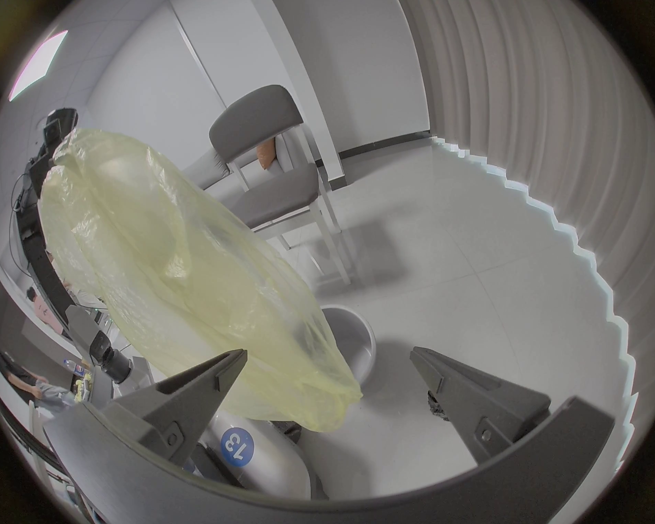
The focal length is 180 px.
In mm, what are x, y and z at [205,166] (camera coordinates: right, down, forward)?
(-1326, -1045, 1566)

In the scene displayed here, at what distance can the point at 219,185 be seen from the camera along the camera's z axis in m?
1.495

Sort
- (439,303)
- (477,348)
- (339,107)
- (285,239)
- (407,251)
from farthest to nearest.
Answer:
(339,107) > (285,239) > (407,251) > (439,303) > (477,348)

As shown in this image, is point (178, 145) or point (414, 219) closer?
point (414, 219)

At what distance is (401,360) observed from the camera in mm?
502

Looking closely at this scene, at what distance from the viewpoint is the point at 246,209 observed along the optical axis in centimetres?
56.4

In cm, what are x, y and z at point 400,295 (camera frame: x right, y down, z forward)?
(28.0, 12.7, 64.8)

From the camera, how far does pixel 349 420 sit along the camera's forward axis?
429mm

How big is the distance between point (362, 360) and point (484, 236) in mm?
760

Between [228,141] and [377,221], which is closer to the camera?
[228,141]

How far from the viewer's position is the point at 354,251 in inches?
34.71

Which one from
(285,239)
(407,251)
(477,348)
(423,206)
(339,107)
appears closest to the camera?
(477,348)

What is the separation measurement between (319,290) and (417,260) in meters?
0.453

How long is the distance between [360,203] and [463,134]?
1116 mm

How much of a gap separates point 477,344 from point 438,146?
1819mm

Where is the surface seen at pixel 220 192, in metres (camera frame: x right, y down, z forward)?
(-0.918, -0.600, 1.327)

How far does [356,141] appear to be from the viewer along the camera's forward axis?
1670 mm

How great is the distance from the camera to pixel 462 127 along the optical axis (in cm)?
101.0

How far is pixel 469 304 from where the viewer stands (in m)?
0.521

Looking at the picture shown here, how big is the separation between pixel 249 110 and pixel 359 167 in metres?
1.219

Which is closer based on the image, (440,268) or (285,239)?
(440,268)

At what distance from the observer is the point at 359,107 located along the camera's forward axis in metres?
1.414

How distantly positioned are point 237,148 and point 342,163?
138.4 cm
